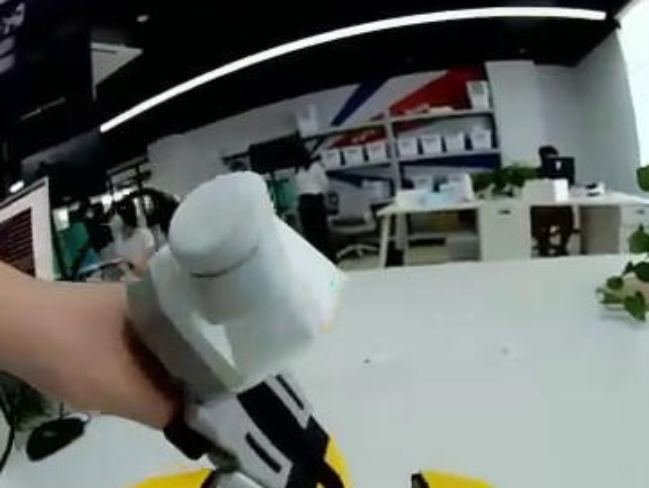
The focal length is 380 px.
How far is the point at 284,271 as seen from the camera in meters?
0.126

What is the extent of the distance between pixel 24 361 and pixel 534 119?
576.1 cm

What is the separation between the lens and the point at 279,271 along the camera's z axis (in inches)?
4.90

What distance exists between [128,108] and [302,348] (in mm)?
5229

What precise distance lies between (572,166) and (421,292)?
321.4 cm

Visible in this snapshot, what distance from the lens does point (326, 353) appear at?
2.097 feet

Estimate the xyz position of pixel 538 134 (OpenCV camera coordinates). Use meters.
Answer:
(2.977, -1.649, 4.605)

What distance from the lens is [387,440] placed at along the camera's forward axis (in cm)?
38.2

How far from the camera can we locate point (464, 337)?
611mm

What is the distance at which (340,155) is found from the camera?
570.4cm

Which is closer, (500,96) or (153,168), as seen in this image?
(500,96)

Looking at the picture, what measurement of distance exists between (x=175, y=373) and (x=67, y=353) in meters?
0.050

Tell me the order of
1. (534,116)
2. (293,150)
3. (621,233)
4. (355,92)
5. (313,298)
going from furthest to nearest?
(355,92) → (534,116) → (293,150) → (621,233) → (313,298)

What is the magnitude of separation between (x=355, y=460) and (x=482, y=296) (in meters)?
0.557

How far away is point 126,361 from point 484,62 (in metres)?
5.984

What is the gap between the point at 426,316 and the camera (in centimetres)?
73.6

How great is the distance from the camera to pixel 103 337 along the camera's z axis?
5.52 inches

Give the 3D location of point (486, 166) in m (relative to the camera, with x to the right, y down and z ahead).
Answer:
(2.239, -1.139, 4.919)

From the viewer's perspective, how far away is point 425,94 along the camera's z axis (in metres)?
5.229

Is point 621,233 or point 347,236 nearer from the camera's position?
point 621,233

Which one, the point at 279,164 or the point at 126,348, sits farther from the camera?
the point at 279,164

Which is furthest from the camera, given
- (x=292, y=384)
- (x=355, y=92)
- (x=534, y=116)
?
(x=355, y=92)

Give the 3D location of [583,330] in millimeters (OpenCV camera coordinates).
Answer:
(455, 129, 541)
